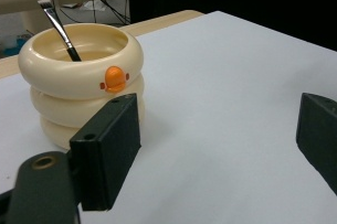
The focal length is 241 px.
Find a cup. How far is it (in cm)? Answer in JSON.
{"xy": [81, 83], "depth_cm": 18.3}
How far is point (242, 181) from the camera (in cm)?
23.0
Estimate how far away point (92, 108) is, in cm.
20.1
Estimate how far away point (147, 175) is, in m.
0.222
